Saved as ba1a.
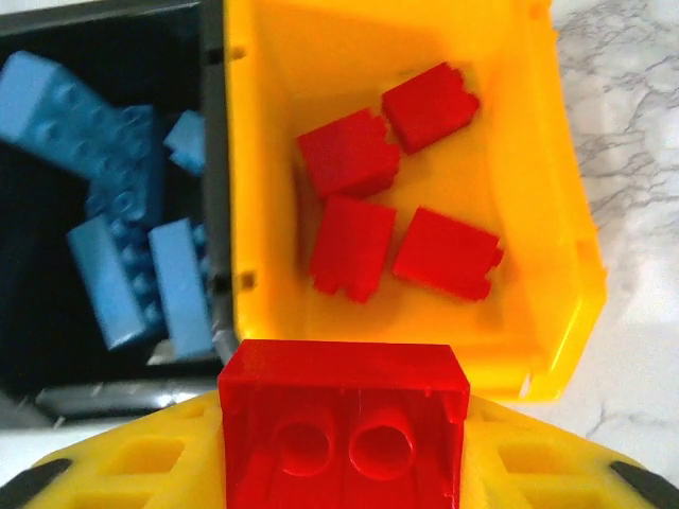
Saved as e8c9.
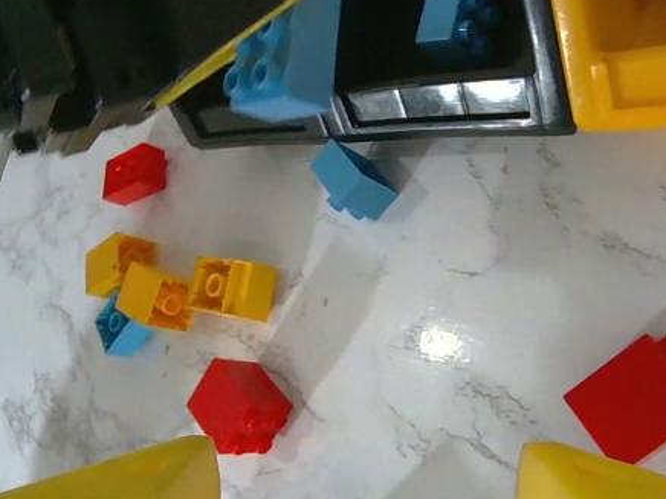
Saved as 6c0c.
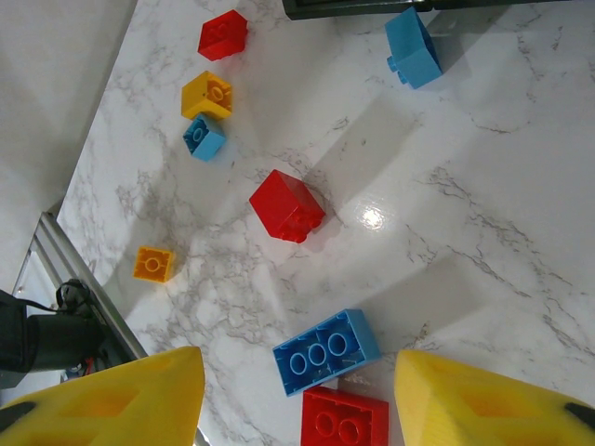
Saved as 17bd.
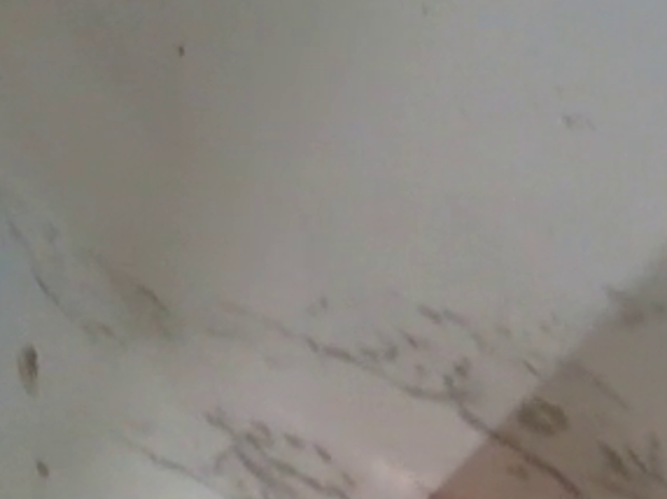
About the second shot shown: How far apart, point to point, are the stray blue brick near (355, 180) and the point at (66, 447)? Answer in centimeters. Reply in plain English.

Roughly 32 centimeters.

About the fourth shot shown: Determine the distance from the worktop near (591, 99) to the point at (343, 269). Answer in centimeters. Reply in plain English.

About 4 centimeters.

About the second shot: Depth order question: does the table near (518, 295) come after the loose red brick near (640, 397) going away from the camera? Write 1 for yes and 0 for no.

1

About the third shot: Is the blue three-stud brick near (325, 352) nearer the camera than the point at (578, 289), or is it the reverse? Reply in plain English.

The point at (578, 289) is in front.

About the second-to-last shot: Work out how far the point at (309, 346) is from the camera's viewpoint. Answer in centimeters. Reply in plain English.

About 23 centimeters from the camera.

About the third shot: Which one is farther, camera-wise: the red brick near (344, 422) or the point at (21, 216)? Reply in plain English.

The point at (21, 216), by depth.

